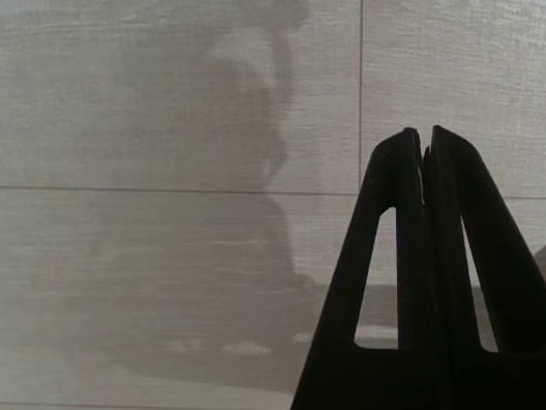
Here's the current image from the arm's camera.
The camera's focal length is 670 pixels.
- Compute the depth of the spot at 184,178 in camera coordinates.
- 47.9 cm from the camera.
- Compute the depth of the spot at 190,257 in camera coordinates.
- 50.8 cm from the camera.
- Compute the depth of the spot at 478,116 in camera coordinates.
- 42.8 cm from the camera.
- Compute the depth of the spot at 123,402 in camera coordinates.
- 58.3 cm from the camera.
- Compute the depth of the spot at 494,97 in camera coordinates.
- 42.0 cm from the camera.
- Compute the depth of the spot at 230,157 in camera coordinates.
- 46.7 cm from the camera.
